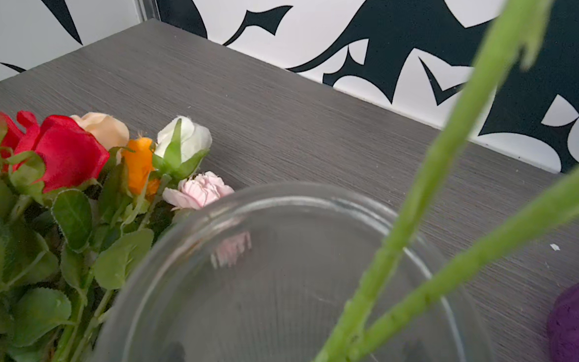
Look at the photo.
In the depth comparison of point (543, 286) and point (43, 245), the closer one is point (43, 245).
In the depth comparison of point (358, 13) and point (555, 75), the closer one is point (555, 75).
In the depth comparison of point (483, 127) and point (532, 291), the closer one is point (532, 291).
From the lens, point (521, 131) is about 41 cm away.
The distance of point (483, 127) from point (521, 131) is about 4 cm.
